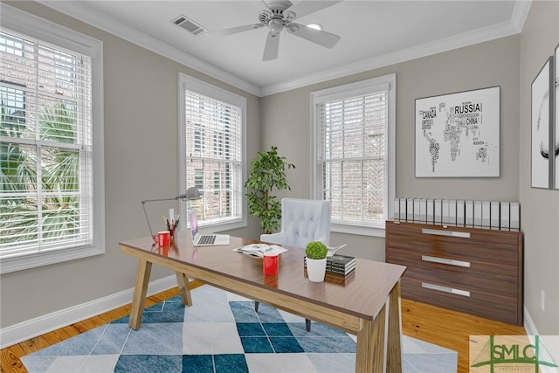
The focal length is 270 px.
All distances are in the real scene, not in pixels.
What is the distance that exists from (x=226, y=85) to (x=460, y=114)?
9.54 feet

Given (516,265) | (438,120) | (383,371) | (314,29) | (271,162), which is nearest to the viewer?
(383,371)

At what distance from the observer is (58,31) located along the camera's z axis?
7.48ft

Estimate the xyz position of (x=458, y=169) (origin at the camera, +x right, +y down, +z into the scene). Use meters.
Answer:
(1.86, -0.17, 2.86)

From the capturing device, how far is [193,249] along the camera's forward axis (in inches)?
79.1

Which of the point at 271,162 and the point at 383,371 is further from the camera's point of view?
the point at 271,162

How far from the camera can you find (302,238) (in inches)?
105

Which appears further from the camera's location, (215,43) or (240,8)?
(215,43)

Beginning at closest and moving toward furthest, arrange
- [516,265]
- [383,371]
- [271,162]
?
[383,371]
[516,265]
[271,162]

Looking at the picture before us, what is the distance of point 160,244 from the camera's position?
2.08 m

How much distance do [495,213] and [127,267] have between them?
359 centimetres

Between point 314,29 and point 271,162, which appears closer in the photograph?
point 314,29

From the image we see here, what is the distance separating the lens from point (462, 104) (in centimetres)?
284

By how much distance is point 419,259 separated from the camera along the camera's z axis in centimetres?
276

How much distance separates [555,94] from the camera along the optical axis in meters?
1.58

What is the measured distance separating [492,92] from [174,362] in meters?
3.61

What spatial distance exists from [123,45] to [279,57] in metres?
1.67

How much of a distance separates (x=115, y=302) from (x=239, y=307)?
1210 millimetres

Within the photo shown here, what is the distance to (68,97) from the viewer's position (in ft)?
7.82

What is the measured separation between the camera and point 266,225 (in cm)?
385

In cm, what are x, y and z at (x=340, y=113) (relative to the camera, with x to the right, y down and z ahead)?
(82, -98, 372)

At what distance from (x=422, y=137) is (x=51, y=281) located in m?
3.81

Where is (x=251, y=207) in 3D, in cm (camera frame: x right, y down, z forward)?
(-39, 30, 395)
